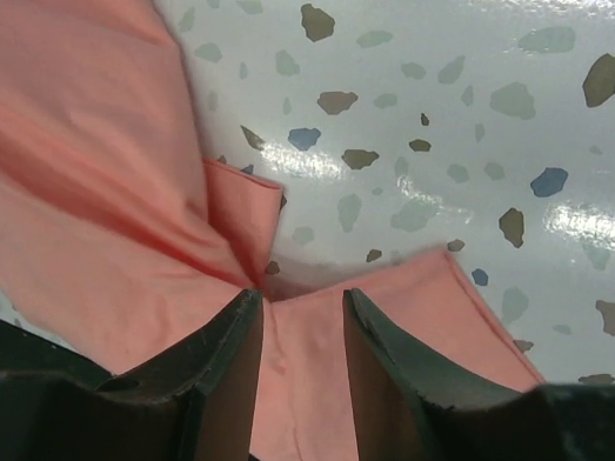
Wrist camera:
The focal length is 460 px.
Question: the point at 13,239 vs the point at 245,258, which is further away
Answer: The point at 13,239, it's more distant.

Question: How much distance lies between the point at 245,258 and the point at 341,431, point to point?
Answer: It's about 12.0 cm.

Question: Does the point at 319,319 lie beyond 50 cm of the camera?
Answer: no

